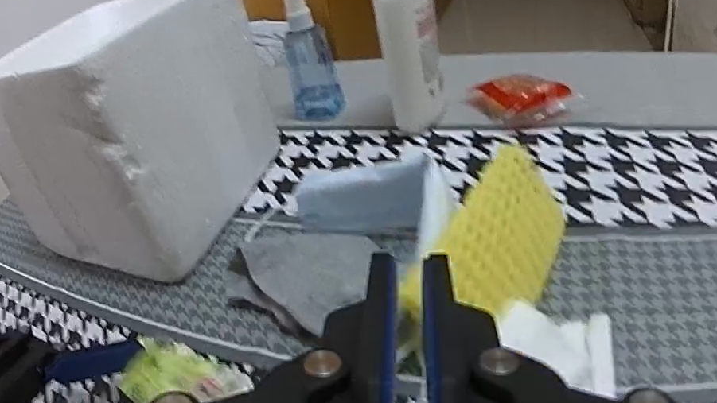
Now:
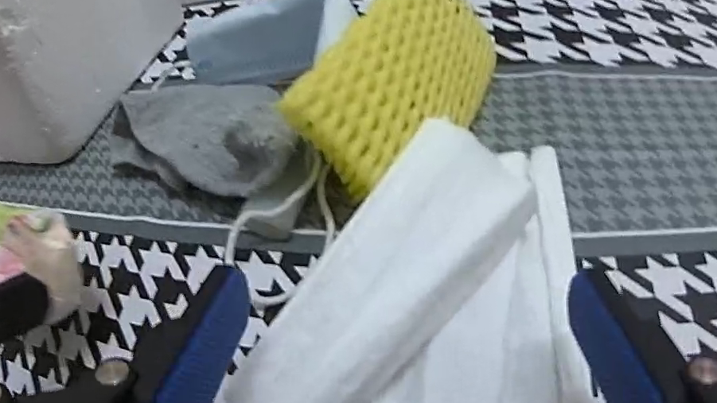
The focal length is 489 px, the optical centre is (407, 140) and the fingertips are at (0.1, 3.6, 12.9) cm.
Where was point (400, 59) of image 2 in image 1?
[490, 247]
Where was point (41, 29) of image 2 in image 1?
[160, 172]
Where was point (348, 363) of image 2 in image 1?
out of view
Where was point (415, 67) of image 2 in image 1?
[502, 252]
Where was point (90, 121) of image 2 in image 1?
[200, 247]
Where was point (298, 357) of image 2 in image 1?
out of view
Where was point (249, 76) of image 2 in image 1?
[352, 228]
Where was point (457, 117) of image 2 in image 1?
[532, 290]
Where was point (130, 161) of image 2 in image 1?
[246, 298]
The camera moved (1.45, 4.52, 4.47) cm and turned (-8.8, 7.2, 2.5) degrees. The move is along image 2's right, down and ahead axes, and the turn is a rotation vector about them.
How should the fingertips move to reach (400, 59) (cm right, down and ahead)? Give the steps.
Same point in image 1: (490, 247)
Lens distortion: small
With the camera's turn undone = (490, 247) rotated by (8.8, -7.2, -2.5) degrees = (429, 167)
Shift in y = 167 - 59 = 108 px
Pixels from centre = 167 - 140 = 27 px
Depth = (focal length * move down - pixels from centre * move ahead) / shift = (489 * 4.52 - 27 * 4.47) / 108 = (2210.28 - 120.69) / 108 = 2089.59 / 108 = 19.3 cm
Right of the camera = (x - centre x) * depth / focal length = (400 - 407) * 19.3 / 489 = -0.3 cm
Down from the camera = (y - centre y) * depth / focal length = (59 - 140) * 19.3 / 489 = -3.2 cm
From the fingertips = (right, down, depth) - fingertips = (-0.3, -3.2, 19.3) - (0.1, 3.6, 12.9) = (-0.4, -6.8, 6.4) cm
Between the fingers? no
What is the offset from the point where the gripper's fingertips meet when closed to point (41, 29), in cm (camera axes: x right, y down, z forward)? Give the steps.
Same point in image 1: (160, 172)
Lens distortion: too large to triangulate
Estimated depth ≈ 20.1 cm
Right of the camera ≈ -19.5 cm
Down from the camera ≈ -5.9 cm
From the fingertips = (right, down, depth) - fingertips = (-19.5, -5.9, 20.1) - (0.1, 3.6, 12.9) = (-19.6, -9.5, 7.2) cm
Between the fingers? no
